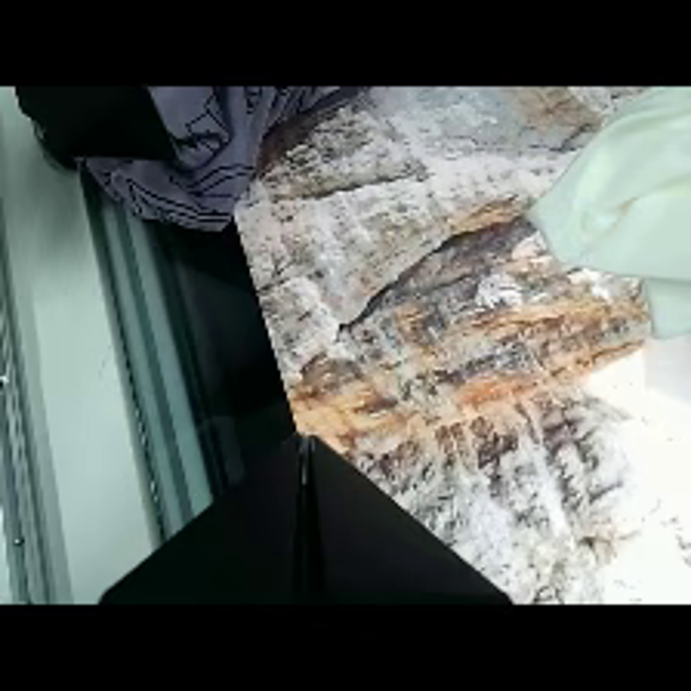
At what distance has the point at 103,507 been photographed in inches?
19.09

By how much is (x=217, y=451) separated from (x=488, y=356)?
187 millimetres

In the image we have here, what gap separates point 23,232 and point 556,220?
1.382ft

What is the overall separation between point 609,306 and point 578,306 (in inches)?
0.67

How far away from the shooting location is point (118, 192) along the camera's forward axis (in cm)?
56.5

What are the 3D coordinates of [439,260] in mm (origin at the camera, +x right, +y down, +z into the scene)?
(94, -81, 472)

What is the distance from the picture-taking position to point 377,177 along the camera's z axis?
20.17 inches

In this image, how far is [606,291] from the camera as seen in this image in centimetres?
42.9

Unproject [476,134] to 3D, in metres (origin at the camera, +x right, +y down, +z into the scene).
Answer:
(0.125, -0.175, 0.499)

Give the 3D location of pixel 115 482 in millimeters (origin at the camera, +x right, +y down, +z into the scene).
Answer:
(-127, 69, 489)

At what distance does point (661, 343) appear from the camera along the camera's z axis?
1.340 feet

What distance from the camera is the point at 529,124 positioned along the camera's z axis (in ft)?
1.60

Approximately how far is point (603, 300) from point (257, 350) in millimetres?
223

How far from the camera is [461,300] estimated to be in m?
0.46

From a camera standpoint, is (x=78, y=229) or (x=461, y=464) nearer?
(x=461, y=464)

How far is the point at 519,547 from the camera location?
39.0cm

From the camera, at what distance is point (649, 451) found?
1.281 feet

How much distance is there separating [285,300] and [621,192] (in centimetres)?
22.6

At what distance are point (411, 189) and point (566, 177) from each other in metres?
0.10

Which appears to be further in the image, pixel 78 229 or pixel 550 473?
pixel 78 229
